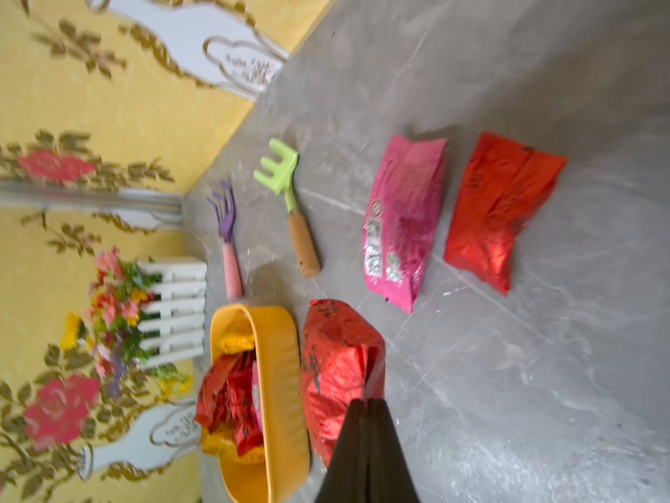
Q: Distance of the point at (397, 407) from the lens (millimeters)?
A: About 271 mm
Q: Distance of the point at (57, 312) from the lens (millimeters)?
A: About 660 mm
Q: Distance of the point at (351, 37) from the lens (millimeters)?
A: About 332 mm
